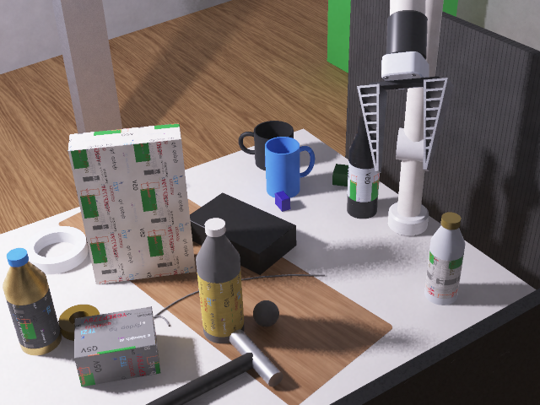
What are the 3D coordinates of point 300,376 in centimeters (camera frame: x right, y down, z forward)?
(4.7, 26.4, 113.2)

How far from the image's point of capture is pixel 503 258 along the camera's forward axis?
1.528 m

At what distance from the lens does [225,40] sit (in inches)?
163.76

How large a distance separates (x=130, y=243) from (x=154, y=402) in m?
0.314

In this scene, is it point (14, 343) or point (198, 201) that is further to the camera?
point (198, 201)

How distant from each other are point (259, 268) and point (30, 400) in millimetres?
434

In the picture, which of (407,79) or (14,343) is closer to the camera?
(407,79)

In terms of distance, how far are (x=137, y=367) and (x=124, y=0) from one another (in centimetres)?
340.5

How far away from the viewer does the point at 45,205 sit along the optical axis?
287.9 cm

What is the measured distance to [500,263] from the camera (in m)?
1.539

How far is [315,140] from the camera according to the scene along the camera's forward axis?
171.4 cm

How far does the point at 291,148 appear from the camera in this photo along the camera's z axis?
152.4 centimetres

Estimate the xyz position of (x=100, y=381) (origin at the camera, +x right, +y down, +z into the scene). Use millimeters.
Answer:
(-255, 270, 1129)

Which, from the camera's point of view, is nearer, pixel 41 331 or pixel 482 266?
pixel 41 331

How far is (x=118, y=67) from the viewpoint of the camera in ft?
12.832

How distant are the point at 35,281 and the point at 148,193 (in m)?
0.229

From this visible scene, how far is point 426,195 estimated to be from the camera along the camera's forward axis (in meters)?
1.673
